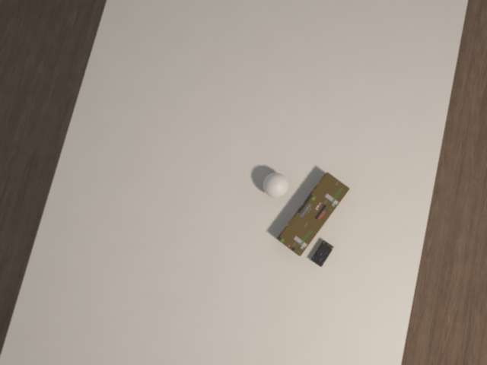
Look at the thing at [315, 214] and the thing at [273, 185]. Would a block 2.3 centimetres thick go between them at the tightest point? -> Yes.
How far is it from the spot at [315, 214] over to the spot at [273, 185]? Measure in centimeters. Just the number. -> 11.2
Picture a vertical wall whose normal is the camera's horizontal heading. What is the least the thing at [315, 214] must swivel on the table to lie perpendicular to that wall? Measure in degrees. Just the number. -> 37
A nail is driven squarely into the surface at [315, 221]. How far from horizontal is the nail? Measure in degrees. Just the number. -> 90
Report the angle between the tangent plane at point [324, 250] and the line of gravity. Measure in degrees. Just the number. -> 89
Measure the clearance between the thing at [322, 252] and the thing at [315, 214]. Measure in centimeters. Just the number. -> 2.4
